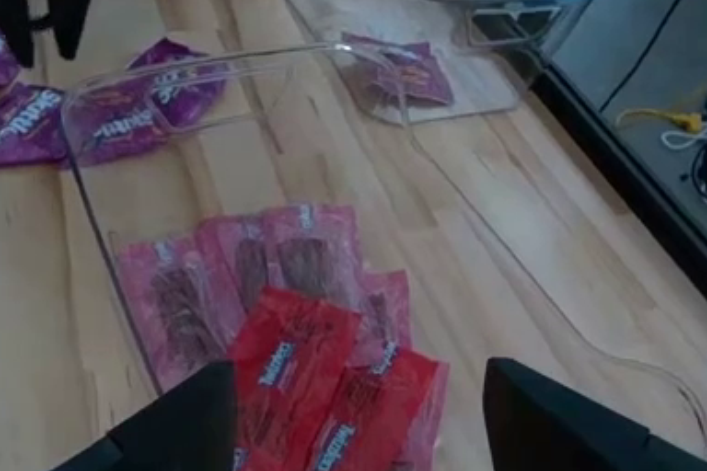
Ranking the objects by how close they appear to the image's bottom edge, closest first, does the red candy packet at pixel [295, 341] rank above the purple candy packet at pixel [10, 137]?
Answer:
yes
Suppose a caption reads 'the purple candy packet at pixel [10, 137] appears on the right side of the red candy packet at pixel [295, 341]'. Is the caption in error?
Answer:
yes
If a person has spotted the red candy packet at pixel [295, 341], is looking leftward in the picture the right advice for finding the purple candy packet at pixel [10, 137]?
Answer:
yes
